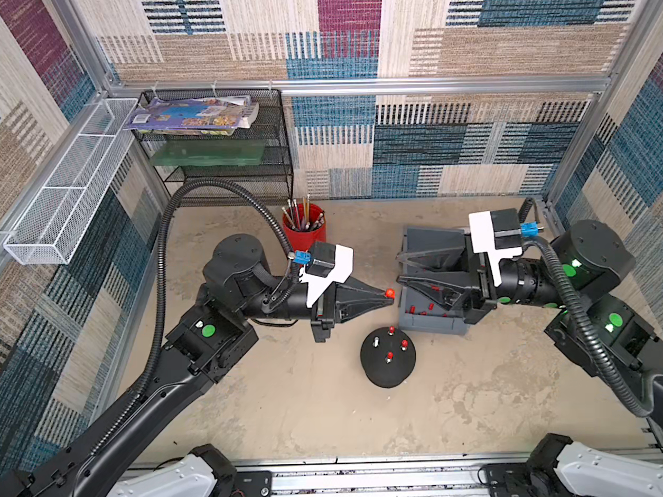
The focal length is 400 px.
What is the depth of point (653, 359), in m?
0.427
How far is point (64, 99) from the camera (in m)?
0.833
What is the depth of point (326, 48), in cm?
90.0
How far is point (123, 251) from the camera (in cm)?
103.0
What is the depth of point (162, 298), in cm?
48.5
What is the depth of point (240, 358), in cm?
49.2
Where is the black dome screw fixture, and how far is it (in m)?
(389, 354), 0.784 m
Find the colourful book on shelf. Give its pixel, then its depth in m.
(214, 115), 0.836 m
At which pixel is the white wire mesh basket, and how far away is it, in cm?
(48, 230), 71.3 cm
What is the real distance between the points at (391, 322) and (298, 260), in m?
0.580
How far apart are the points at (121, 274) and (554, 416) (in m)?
1.059
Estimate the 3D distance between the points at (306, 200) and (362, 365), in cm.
41.9
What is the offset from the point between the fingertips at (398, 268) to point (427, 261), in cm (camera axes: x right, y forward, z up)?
3.9, 2.5, 0.7
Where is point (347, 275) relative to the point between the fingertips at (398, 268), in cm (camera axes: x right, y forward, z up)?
-6.1, -3.0, -0.5
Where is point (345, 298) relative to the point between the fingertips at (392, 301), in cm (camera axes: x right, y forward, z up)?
-6.1, -2.9, 0.8
